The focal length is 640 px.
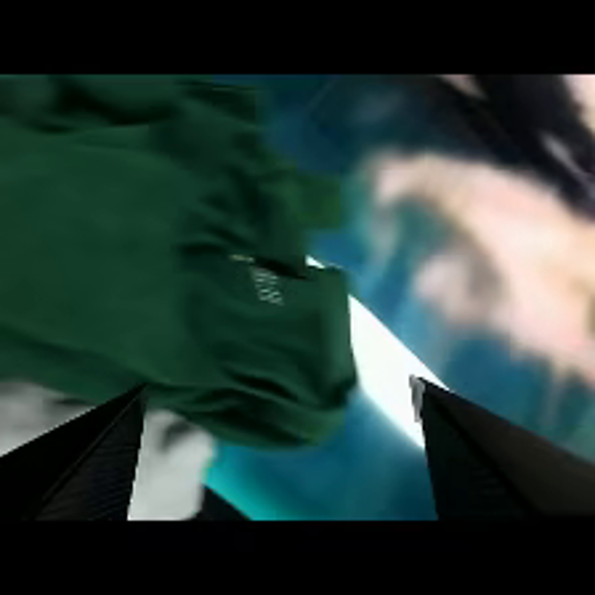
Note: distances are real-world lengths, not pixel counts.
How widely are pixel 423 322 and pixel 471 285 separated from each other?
46 mm

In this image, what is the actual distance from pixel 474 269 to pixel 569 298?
0.088 metres

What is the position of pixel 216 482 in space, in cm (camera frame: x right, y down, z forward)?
(-3.8, 11.0, 40.1)

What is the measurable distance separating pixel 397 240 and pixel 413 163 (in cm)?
5.4

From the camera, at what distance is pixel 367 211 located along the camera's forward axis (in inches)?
16.78

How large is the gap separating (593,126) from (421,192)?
6.23 inches

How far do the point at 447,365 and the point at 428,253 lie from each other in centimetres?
8.0

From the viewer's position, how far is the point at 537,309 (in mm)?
474

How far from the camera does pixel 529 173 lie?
1.530 ft

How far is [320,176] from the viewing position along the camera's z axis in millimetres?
406

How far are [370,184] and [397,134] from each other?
1.58 inches

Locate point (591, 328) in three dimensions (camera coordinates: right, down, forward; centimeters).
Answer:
(24.1, 1.6, 49.0)

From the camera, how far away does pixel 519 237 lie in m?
0.467

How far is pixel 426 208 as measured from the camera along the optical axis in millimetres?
440

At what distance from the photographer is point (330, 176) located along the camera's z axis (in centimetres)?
41.6

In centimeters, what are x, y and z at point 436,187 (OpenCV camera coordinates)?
(11.1, -8.4, 44.2)

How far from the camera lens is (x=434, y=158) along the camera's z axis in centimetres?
44.1

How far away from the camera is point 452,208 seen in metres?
0.447
